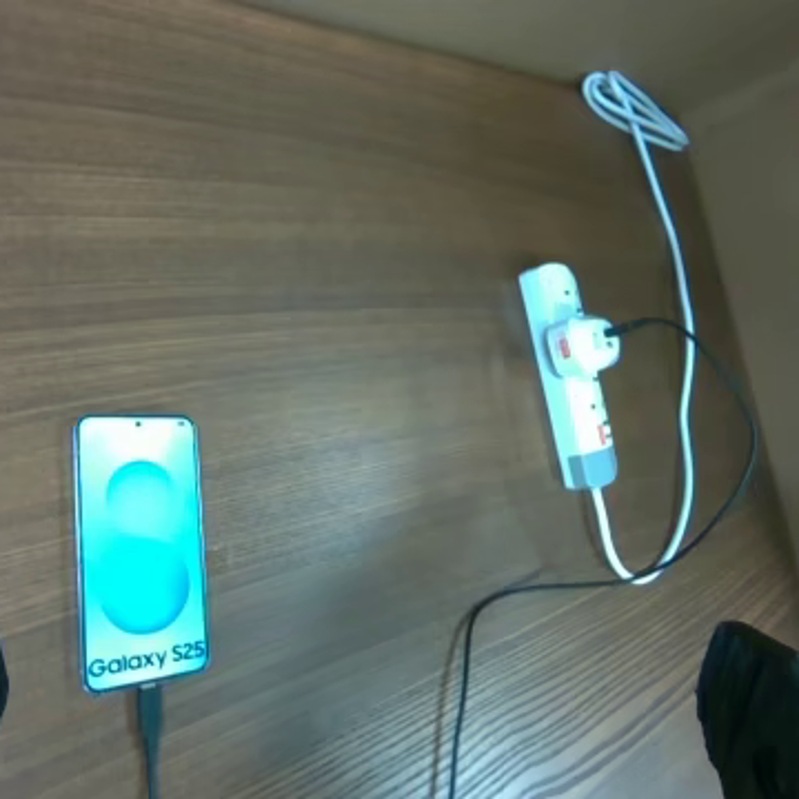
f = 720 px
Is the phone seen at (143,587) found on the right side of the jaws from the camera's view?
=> no
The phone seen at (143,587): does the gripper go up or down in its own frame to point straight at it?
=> down
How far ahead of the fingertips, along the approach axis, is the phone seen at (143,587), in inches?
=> ~9.3 in
